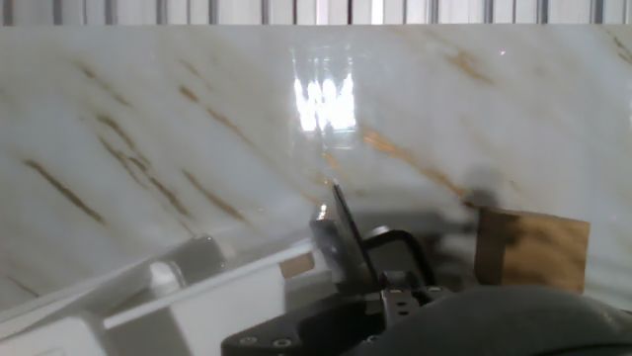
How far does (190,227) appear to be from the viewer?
0.394 meters

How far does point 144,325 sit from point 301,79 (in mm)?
227

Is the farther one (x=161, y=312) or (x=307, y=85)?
(x=307, y=85)

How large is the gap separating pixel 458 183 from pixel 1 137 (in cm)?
40.1

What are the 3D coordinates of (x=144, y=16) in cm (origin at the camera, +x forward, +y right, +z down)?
(38.3, -15.2, -14.0)

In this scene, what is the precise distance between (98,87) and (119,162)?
0.067 metres

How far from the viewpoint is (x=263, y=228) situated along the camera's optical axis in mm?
391

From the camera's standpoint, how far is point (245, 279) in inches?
11.25

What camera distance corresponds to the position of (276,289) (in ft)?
0.935

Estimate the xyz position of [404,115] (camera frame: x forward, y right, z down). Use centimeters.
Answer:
(37.9, 7.0, -5.5)

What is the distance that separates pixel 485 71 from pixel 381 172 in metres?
0.120

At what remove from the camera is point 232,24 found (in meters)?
0.380

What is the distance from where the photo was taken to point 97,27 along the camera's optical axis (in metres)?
0.384

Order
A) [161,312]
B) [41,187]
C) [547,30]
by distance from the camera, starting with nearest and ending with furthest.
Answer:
1. [161,312]
2. [547,30]
3. [41,187]

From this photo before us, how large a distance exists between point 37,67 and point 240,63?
6.98 inches

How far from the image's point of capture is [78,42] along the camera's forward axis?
0.385 metres

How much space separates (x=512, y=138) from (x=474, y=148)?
0.104ft

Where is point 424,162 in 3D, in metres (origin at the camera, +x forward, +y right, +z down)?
(0.381, 0.087, -0.015)

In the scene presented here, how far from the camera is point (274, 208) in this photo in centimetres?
38.9

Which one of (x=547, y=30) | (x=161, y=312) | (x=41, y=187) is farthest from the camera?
(x=41, y=187)

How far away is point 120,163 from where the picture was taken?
391 millimetres

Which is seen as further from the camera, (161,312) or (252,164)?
(252,164)

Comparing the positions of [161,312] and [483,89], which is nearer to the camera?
[161,312]
